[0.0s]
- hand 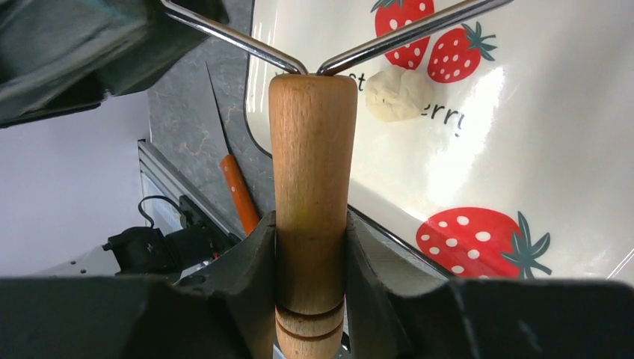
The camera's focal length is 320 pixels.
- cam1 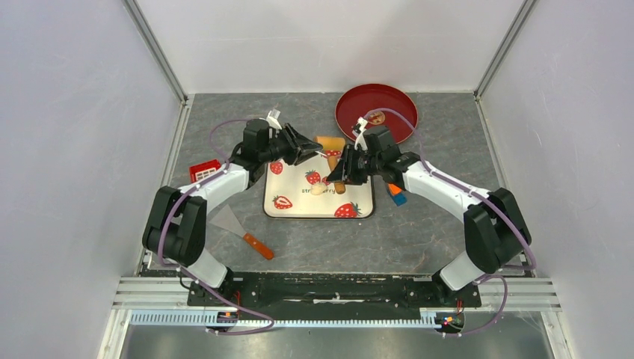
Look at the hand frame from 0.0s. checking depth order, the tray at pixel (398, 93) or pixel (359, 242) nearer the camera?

pixel (359, 242)

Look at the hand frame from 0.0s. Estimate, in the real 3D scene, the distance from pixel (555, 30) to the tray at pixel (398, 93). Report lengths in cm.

8.7

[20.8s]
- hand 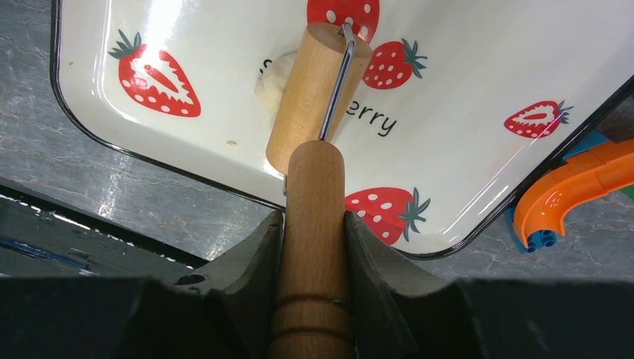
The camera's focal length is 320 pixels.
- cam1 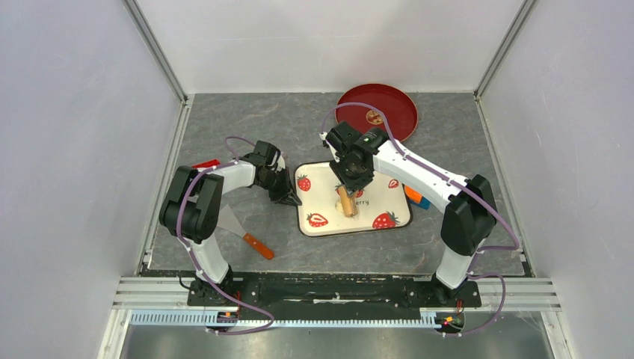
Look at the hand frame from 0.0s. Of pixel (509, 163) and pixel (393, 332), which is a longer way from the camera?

pixel (509, 163)

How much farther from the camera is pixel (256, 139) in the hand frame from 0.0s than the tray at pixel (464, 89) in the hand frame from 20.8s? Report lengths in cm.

14.2

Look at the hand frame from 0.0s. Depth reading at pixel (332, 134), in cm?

10.2

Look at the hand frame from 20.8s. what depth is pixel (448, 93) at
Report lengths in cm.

23.3

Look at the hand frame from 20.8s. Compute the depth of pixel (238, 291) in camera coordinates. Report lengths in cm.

6.9

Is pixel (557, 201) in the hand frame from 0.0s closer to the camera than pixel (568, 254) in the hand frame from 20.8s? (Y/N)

Y.

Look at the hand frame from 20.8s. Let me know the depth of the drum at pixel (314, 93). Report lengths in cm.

18.0

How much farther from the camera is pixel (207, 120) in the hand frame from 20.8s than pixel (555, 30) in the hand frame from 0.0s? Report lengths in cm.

7.5

